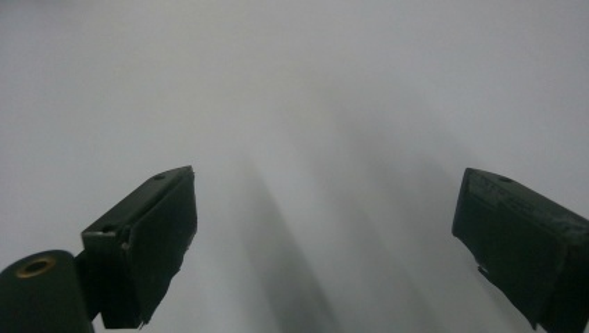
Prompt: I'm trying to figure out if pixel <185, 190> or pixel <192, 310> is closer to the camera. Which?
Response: pixel <185, 190>

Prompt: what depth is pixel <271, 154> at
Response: 15.7 cm

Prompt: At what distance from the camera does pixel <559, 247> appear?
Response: 6.0 cm

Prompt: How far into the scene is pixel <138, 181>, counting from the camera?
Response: 15.7 cm

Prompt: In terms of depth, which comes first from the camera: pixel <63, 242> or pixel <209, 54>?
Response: pixel <63, 242>

